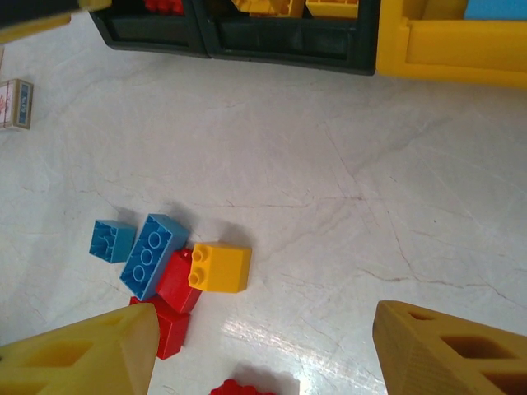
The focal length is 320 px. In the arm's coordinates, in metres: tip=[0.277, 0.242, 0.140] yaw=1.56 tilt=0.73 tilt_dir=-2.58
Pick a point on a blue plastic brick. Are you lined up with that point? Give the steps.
Blue plastic brick: pixel (163, 236)
Going straight down, the gripper lands at: (352, 277)
Offset right in the picture ≈ -0.143 m
Offset up in the picture ≈ 0.028 m
Picture right, in the arm's axes = (cos(yaw), sin(yaw)) = (cos(1.56), sin(1.56)) = (0.011, 1.000)
Picture up, in the arm's axes = (-sin(yaw), cos(yaw)) = (-1.000, 0.011)
Move = offset right × picture right + offset up × picture up = -0.143 × (0.011, 1.000) + 0.028 × (-1.000, 0.011) = (-0.030, -0.143) m
Target = tip + move = (0.277, 0.242) + (-0.030, -0.143) = (0.247, 0.099) m
Distance to move = √((-0.030)² + (-0.143)²) = 0.146 m
Lined up (within 0.02 m)? 0.146 ≥ 0.02, so no
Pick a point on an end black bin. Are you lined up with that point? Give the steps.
End black bin: pixel (342, 45)
Going straight down, the gripper lands at: (352, 277)
Offset right in the picture ≈ 0.010 m, ignoring height (the point only appears left of the landing spot because of the viewpoint)
Offset up in the picture ≈ 0.131 m
Picture right, in the arm's axes = (cos(yaw), sin(yaw)) = (cos(1.56), sin(1.56)) = (0.011, 1.000)
Picture up, in the arm's axes = (-sin(yaw), cos(yaw)) = (-1.000, 0.011)
Move = offset right × picture right + offset up × picture up = 0.010 × (0.011, 1.000) + 0.131 × (-1.000, 0.011) = (-0.131, 0.011) m
Target = tip + move = (0.277, 0.242) + (-0.131, 0.011) = (0.146, 0.253) m
Distance to move = √((-0.131)² + 0.011²) = 0.131 m
Lined up (within 0.02 m)? 0.131 ≥ 0.02, so no
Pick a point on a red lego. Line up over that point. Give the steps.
Red lego: pixel (173, 322)
Going straight down, the gripper lands at: (352, 277)
Offset right in the picture ≈ -0.132 m
Offset up in the picture ≈ -0.037 m
Picture right, in the arm's axes = (cos(yaw), sin(yaw)) = (cos(1.56), sin(1.56)) = (0.011, 1.000)
Picture up, in the arm's axes = (-sin(yaw), cos(yaw)) = (-1.000, 0.011)
Move = offset right × picture right + offset up × picture up = -0.132 × (0.011, 1.000) + (-0.037) × (-1.000, 0.011) = (0.036, -0.132) m
Target = tip + move = (0.277, 0.242) + (0.036, -0.132) = (0.313, 0.110) m
Distance to move = √(0.036² + (-0.132)²) = 0.137 m
Lined up before moving (within 0.02 m)? 0.137 ≥ 0.02, so no
